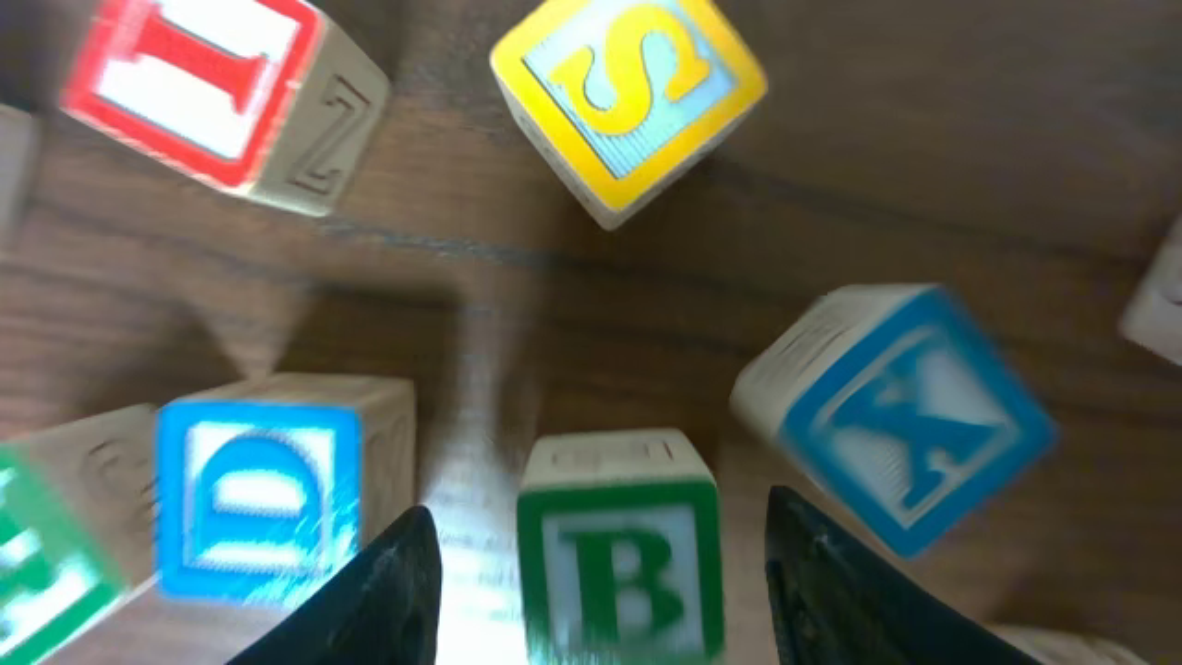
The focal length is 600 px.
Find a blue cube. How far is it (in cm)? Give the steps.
Location: (883, 396)
Edges: (807, 315), (979, 502)
Size in the image = sqrt((979 - 807)^2 + (502 - 315)^2) = 254 px
Actual size ≈ 4.0 cm
Depth = focal length * actual size / size in the image = 600 * 4.0 / 254 = 9.4 cm
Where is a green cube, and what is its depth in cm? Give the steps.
Location: (617, 501)
Edges: (518, 553), (720, 544)
Size in the image = sqrt((720 - 518)^2 + (553 - 544)^2) = 202 px
Actual size ≈ 3.0 cm
Depth = focal length * actual size / size in the image = 600 * 3.0 / 202 = 8.9 cm
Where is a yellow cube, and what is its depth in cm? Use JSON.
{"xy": [630, 74], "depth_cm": 8.3}
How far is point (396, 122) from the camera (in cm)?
11.4
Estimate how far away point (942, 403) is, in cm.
8.7
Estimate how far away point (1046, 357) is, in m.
0.117
